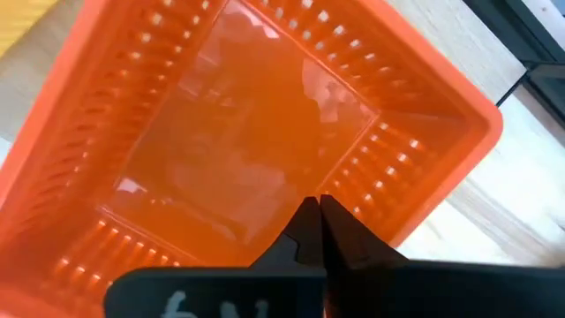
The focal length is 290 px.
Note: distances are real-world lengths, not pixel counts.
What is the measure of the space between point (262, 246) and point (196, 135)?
0.297ft

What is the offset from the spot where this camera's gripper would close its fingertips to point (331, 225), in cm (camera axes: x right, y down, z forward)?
(0.2, -0.1, -3.0)

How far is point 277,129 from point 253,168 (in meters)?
0.030

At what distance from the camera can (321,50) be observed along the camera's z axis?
163 millimetres

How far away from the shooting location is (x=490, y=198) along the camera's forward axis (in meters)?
0.217

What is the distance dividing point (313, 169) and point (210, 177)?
6.9cm

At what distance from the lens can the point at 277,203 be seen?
0.646ft

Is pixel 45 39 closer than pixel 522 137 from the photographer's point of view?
Yes

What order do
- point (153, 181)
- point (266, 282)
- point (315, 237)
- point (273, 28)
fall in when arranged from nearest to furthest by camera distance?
1. point (266, 282)
2. point (315, 237)
3. point (273, 28)
4. point (153, 181)

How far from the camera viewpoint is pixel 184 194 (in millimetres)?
192

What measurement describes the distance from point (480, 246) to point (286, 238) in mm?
234

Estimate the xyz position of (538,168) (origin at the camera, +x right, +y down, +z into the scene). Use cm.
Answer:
(18.8, 0.5, 21.0)

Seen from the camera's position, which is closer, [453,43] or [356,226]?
[356,226]

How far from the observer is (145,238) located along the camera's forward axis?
0.642ft

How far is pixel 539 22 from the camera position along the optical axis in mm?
168

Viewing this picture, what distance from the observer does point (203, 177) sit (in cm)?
19.0

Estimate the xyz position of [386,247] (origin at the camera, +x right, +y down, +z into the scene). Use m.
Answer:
(0.023, 0.020, 0.066)

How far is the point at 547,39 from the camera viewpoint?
0.170 meters

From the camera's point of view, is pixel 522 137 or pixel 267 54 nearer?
pixel 267 54

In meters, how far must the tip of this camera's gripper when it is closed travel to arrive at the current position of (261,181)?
0.087

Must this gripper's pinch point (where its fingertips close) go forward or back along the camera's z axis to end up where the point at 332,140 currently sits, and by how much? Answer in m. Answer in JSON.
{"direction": "forward", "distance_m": 0.077}

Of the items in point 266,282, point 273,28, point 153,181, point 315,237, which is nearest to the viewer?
point 266,282

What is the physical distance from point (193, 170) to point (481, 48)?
0.199 m

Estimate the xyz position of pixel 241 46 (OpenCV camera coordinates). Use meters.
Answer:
(-0.026, -0.067, 0.165)

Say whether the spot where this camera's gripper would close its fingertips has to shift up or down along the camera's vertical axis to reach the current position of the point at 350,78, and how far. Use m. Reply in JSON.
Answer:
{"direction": "up", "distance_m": 0.069}

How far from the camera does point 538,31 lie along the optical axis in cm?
16.8

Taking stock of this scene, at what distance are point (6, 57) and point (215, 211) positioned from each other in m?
0.155
